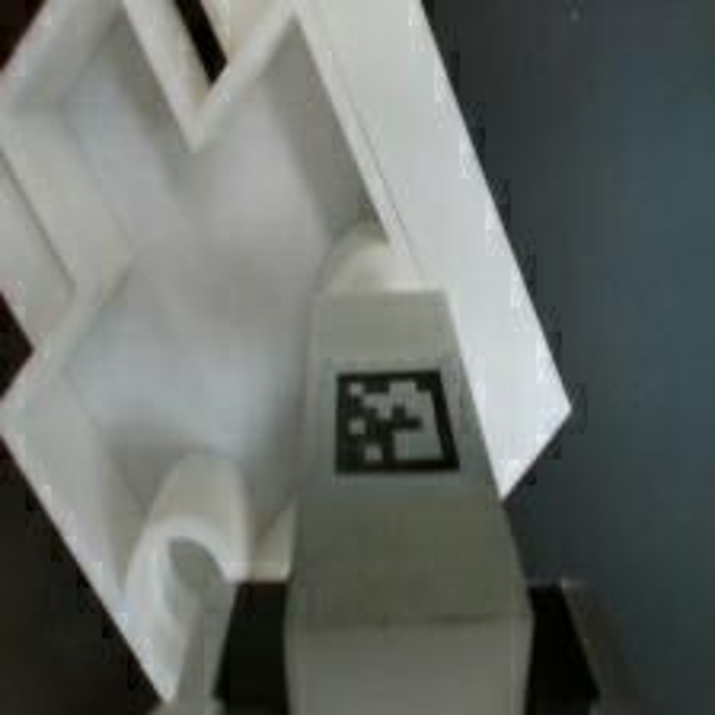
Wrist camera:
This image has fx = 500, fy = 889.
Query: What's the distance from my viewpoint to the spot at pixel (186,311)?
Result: ~15.5 cm
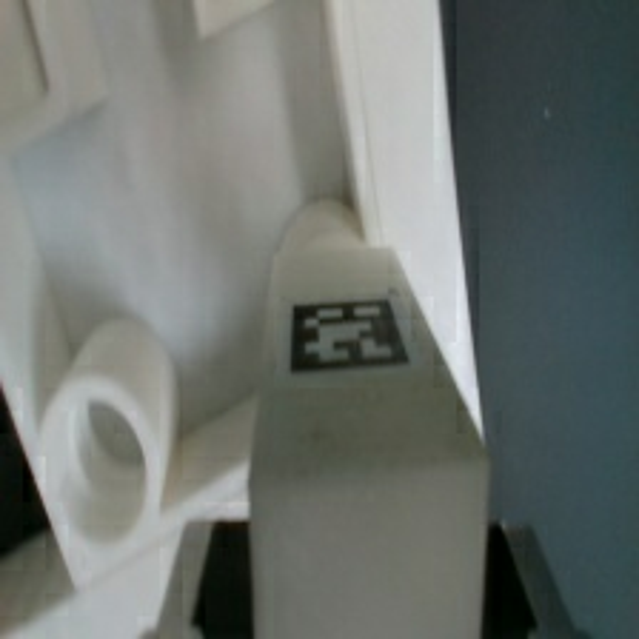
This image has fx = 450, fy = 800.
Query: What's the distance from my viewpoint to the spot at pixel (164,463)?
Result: ~13.1 cm
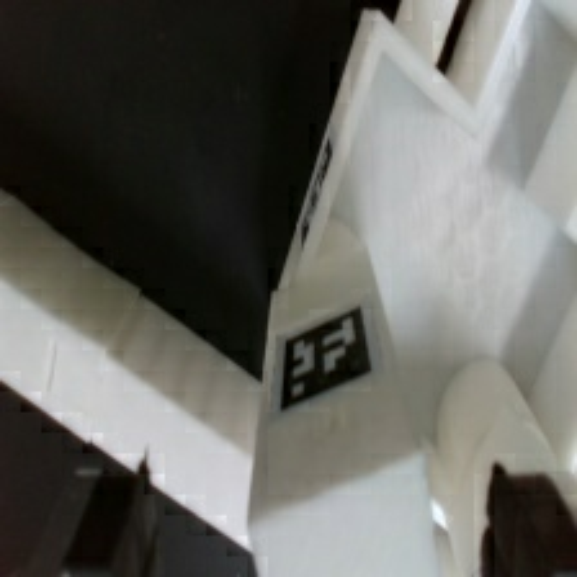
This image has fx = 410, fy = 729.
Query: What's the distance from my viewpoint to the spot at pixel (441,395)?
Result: ~16.1 cm
